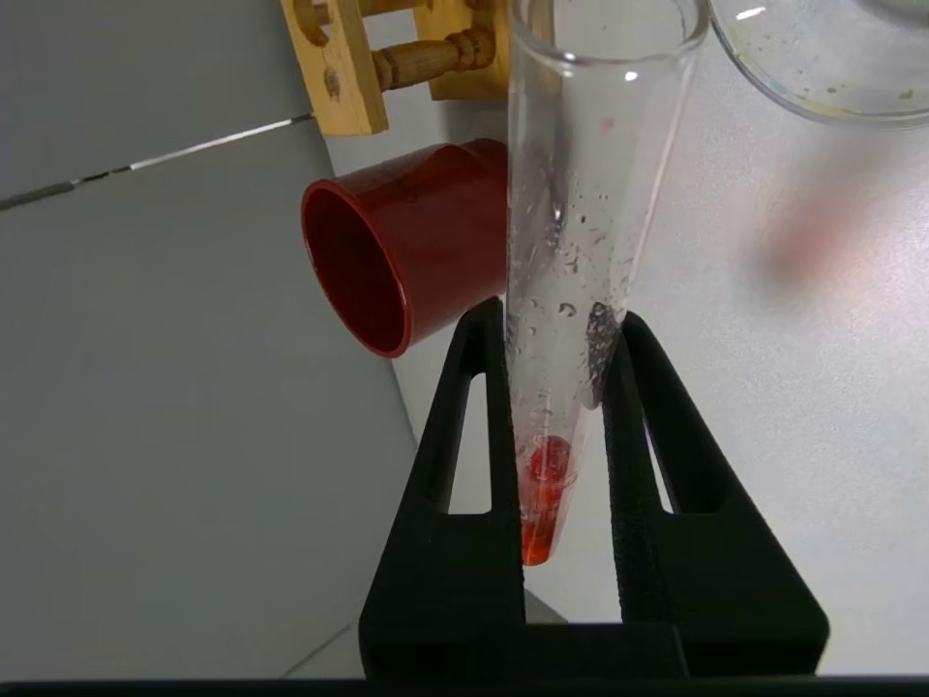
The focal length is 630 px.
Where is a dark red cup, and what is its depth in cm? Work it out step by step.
Pixel: (404, 221)
Edges: (394, 158), (444, 325)
Size in pixels = √((444 − 394)² + (325 − 158)²) = 174 px
True size ≈ 7.3 cm
Distance = focal length × true size / size in pixels = 630 × 7.3 / 174 = 26.4 cm
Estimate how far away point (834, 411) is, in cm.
23.0
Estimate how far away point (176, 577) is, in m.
0.450
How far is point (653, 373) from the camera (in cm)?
11.1
